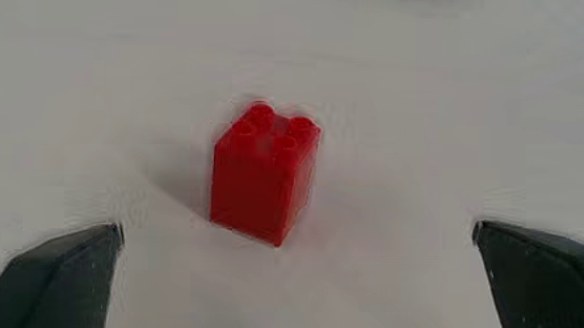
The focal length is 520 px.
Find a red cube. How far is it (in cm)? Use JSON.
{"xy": [264, 173], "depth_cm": 18.2}
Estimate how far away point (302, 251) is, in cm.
20.4
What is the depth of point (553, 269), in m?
0.077
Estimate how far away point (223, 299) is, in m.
0.180
